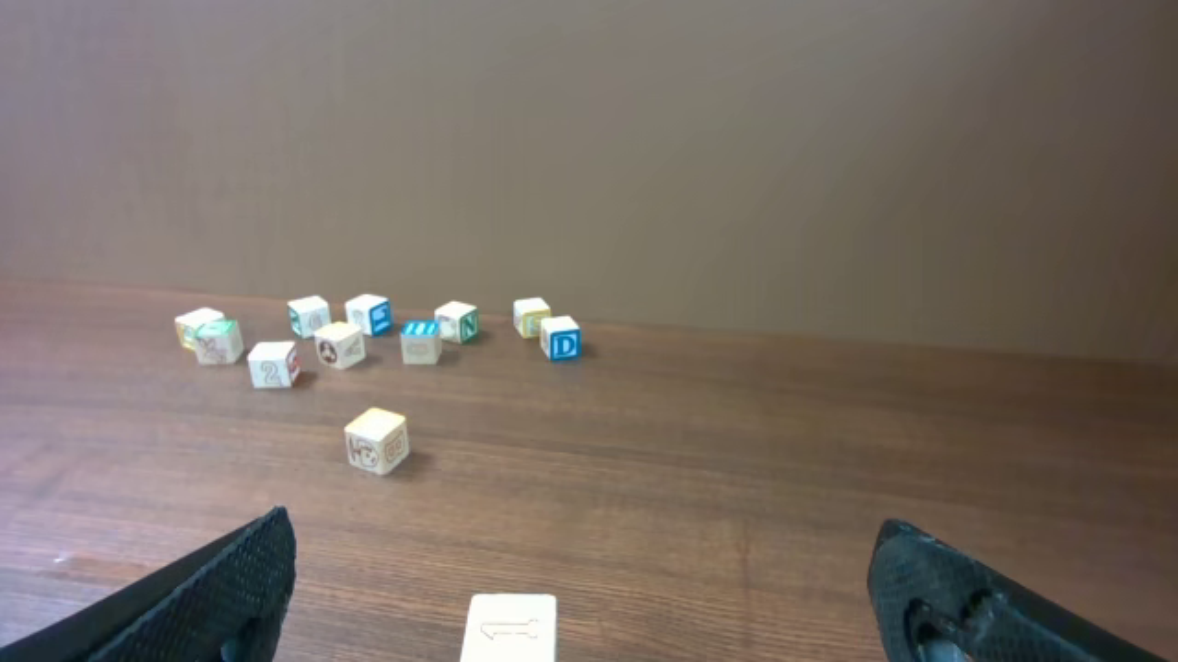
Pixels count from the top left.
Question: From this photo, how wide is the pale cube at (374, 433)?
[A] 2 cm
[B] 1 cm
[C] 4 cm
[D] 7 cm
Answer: C

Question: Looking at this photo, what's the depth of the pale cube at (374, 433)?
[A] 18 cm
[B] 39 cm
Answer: B

